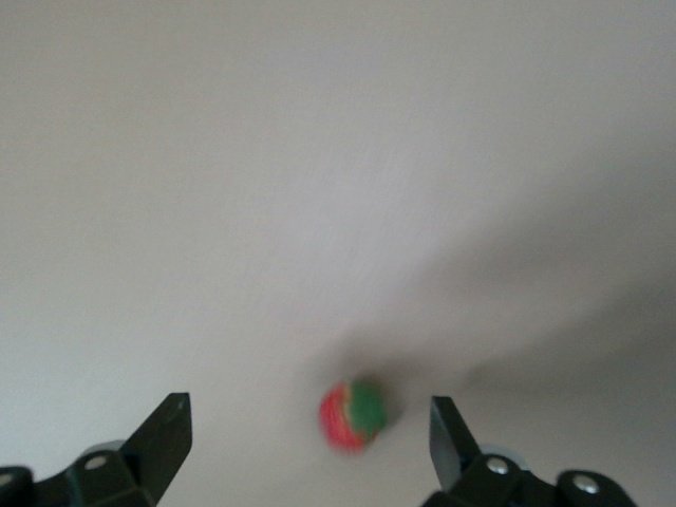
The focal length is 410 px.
Q: Does the photo show a green leafy cap? Reply YES or NO.
A: YES
Q: How far back from pixel [139, 40] is pixel [18, 233] along the optical axis?
A: 0.04 meters
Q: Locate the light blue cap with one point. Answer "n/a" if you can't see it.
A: n/a
